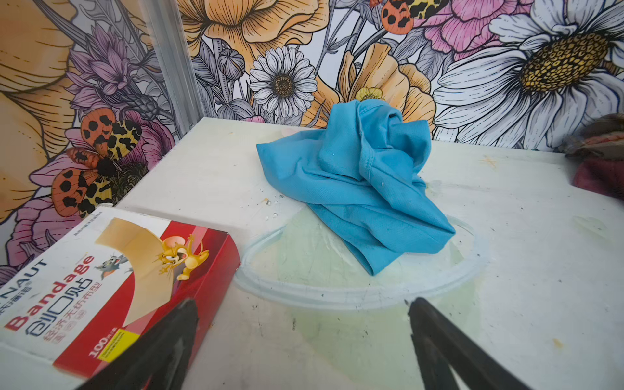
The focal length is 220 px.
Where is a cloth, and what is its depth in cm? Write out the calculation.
Position in the image: (347, 168)
Endpoints: (332, 110), (387, 264)
Apparent size = √((387 - 332)² + (264 - 110)²) = 164 px
Physical size ≈ 17.7 cm
Depth = focal length · physical size / apparent size = 220 · 17.7 / 164 = 23.7 cm
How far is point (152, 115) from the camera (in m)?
0.38
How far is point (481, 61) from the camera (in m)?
0.35
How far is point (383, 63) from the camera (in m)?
0.38
